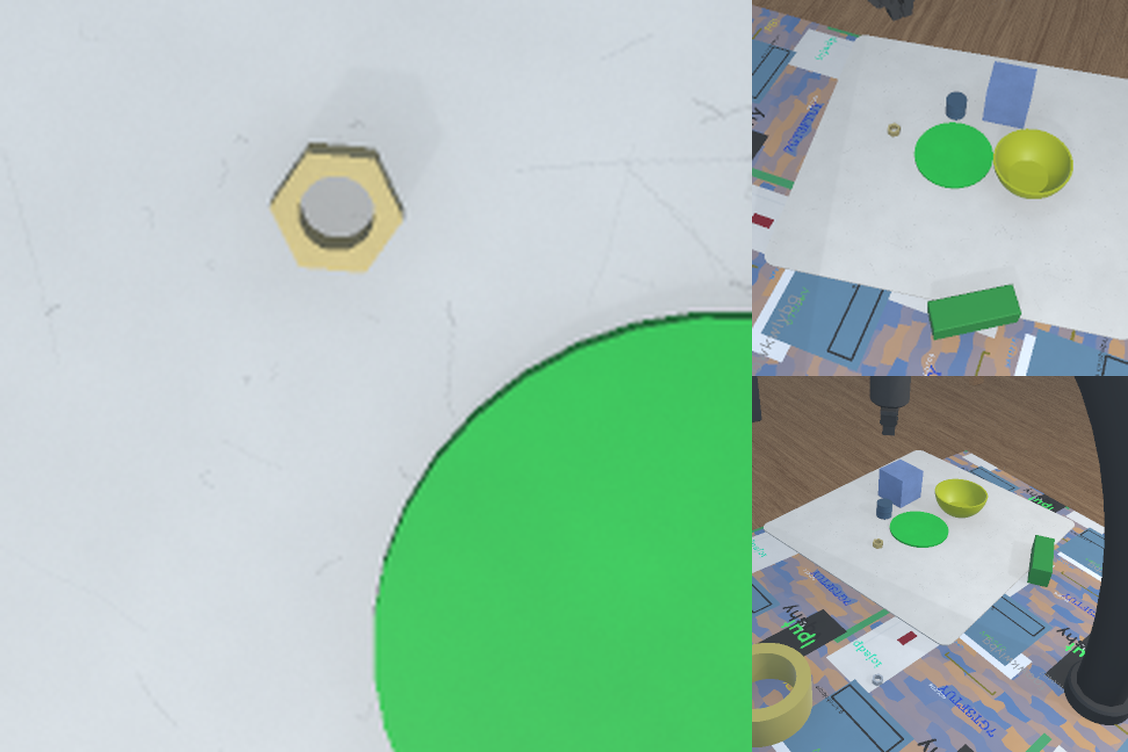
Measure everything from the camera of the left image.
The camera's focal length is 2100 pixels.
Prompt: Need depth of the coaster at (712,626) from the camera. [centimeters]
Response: approximately 31.4 cm

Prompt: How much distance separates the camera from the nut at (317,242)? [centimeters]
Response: approximately 29.5 cm

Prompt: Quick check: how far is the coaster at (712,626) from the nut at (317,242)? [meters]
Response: approximately 0.084 m

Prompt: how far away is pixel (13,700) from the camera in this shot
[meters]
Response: approximately 0.323 m

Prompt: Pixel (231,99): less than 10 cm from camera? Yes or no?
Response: no

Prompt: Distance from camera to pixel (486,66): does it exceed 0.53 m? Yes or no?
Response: no

